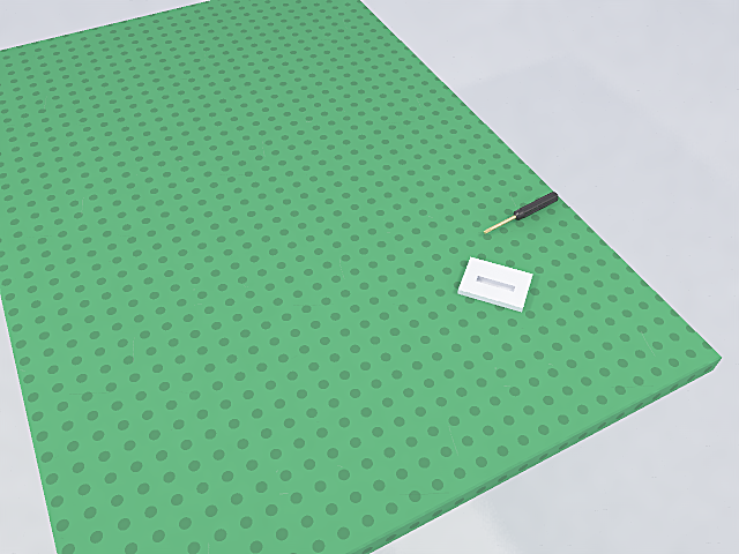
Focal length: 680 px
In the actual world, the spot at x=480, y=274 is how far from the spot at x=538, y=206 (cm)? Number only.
14.1
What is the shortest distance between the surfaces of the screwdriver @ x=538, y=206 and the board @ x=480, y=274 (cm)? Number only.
4.5
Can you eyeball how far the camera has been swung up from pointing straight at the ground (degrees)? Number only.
40
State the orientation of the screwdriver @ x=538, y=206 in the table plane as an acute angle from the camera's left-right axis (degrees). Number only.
34
